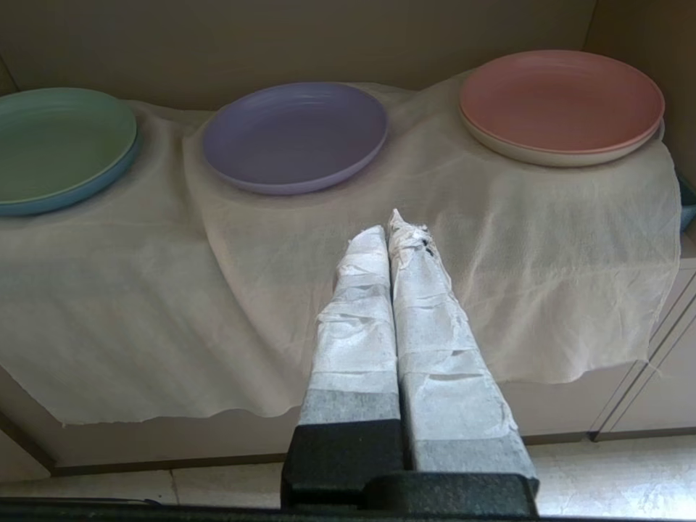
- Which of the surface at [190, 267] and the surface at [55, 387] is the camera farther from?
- the surface at [55, 387]
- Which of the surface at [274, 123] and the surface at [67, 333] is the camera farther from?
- the surface at [274, 123]
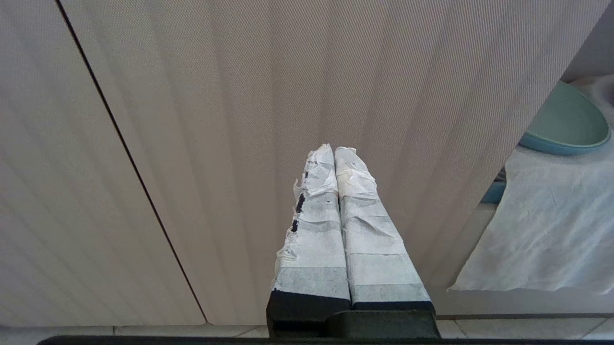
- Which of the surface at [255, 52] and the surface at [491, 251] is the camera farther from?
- the surface at [491, 251]
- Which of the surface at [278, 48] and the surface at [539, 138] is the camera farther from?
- the surface at [539, 138]
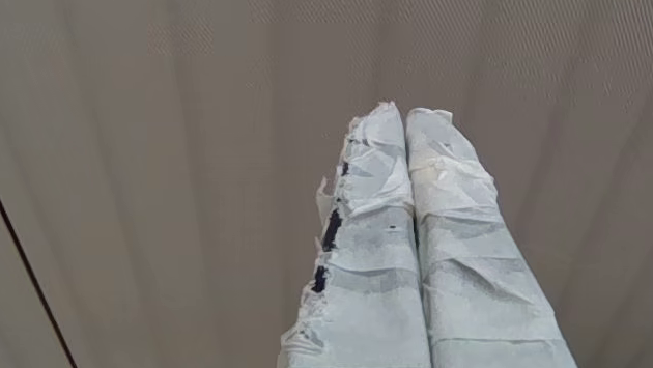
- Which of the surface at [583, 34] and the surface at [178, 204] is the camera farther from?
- the surface at [178, 204]
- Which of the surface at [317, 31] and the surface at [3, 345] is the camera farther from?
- the surface at [3, 345]
